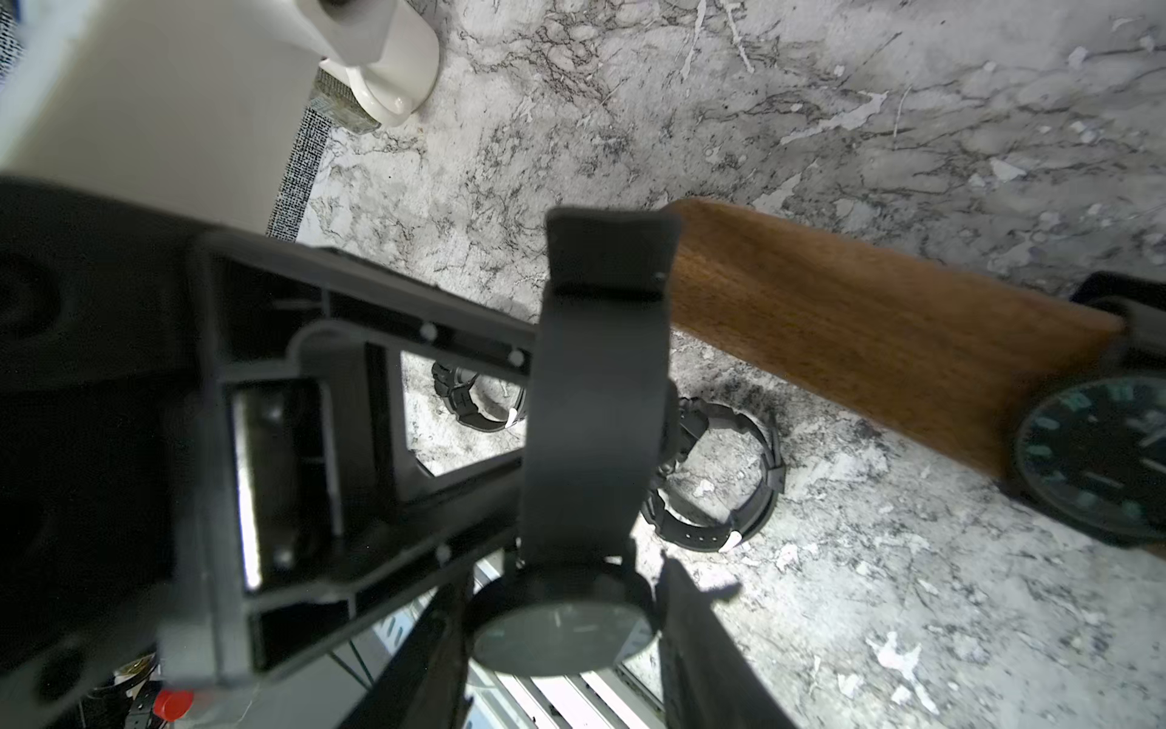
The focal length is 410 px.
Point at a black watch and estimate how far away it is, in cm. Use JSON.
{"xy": [702, 416], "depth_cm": 20.0}
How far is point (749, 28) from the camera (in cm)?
24.5
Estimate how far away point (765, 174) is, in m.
0.233
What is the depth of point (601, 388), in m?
0.064
